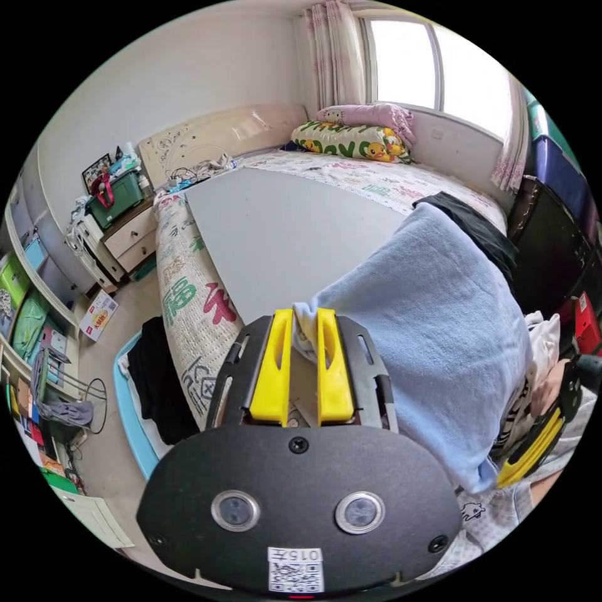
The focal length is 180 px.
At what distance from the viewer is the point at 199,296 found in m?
0.35

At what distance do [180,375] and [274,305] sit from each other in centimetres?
22.4

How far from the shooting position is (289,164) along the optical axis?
3.404 feet

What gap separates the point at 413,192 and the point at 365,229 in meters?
0.55

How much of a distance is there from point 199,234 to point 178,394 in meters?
0.52

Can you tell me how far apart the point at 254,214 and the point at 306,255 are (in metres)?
0.30

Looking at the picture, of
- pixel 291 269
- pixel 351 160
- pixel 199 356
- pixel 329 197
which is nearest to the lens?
pixel 199 356

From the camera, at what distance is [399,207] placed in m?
0.52

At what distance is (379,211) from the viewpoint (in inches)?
19.14

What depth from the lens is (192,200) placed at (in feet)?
2.54

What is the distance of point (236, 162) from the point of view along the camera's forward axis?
1.26 meters

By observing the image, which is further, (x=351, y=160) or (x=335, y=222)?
(x=351, y=160)

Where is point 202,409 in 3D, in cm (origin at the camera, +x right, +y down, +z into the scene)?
(-16.0, 16.0, 22.5)

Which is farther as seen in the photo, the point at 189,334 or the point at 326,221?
the point at 326,221

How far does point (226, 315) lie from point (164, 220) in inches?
35.28

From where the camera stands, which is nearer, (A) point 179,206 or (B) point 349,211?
(B) point 349,211

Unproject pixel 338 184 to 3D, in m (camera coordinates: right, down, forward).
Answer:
(0.158, -0.556, 0.667)

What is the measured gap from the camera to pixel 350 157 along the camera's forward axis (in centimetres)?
121.7

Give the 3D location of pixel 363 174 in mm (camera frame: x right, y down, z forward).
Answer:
(343, -760, 800)

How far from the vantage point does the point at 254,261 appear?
372mm

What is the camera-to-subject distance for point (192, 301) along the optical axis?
34.1 cm

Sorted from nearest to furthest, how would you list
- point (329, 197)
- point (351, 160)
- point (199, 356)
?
1. point (199, 356)
2. point (329, 197)
3. point (351, 160)

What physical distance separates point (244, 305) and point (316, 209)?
39.7cm
